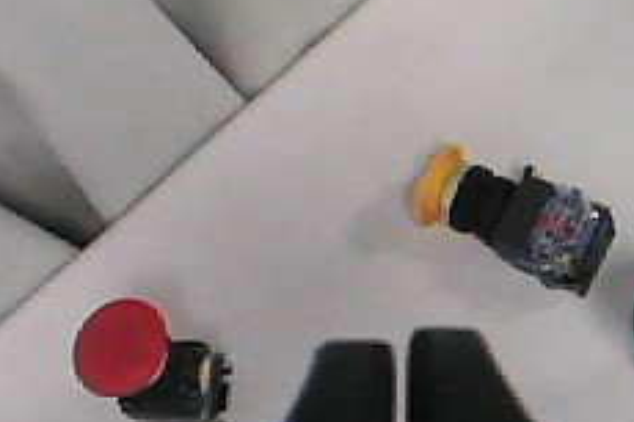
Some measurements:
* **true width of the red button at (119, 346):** 0.04 m
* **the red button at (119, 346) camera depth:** 0.52 m
